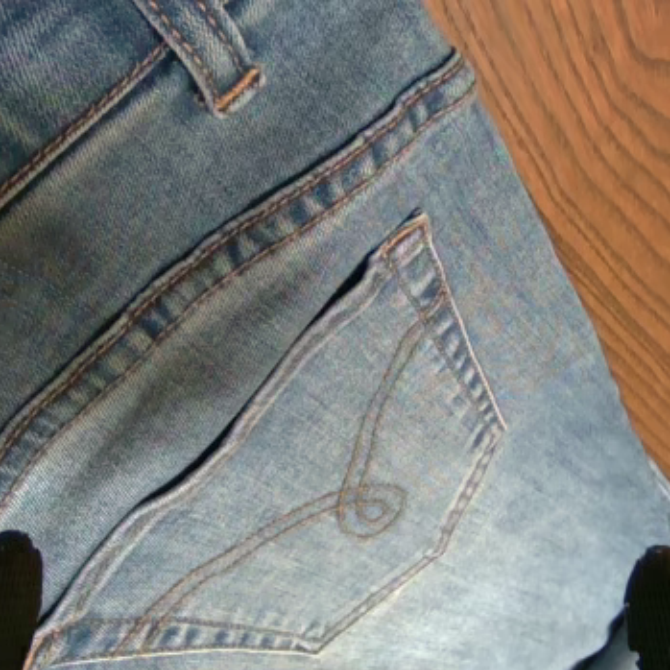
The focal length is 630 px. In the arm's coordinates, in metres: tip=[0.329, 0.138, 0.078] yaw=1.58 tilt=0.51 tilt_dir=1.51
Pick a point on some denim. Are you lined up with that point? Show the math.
Denim: pixel (154, 317)
Going straight down, the gripper lands at: (173, 342)
Offset right in the picture: about -0.004 m
Offset up in the picture: about 0.008 m
Picture right, in the arm's axes = (cos(yaw), sin(yaw)) = (cos(1.58), sin(1.58)) = (-0.009, 1.000)
Picture up, in the arm's axes = (-sin(yaw), cos(yaw)) = (-1.000, -0.009)
Move = offset right * picture right + offset up * picture up = -0.004 * (-0.009, 1.000) + 0.008 * (-1.000, -0.009) = (-0.008, -0.004) m
Target = tip + move = (0.329, 0.138) + (-0.008, -0.004) = (0.321, 0.134) m
Length of the move = sqrt((-0.008)^2 + (-0.004)^2) = 0.009 m
Lined up (within 0.02 m)? 0.009 < 0.02, so yes
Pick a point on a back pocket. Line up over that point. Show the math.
Back pocket: pixel (248, 565)
Going straight down, the gripper lands at: (173, 342)
Offset right in the picture: about 0.014 m
Offset up in the picture: about -0.082 m
Picture right, in the arm's axes = (cos(yaw), sin(yaw)) = (cos(1.58), sin(1.58)) = (-0.009, 1.000)
Picture up, in the arm's axes = (-sin(yaw), cos(yaw)) = (-1.000, -0.009)
Move = offset right * picture right + offset up * picture up = 0.014 * (-0.009, 1.000) + (-0.082) * (-1.000, -0.009) = (0.082, 0.015) m
Target = tip + move = (0.329, 0.138) + (0.082, 0.015) = (0.411, 0.153) m
Length of the move = sqrt(0.082^2 + 0.015^2) = 0.083 m
Lined up before moving (within 0.02 m)? 0.083 >= 0.02, so no
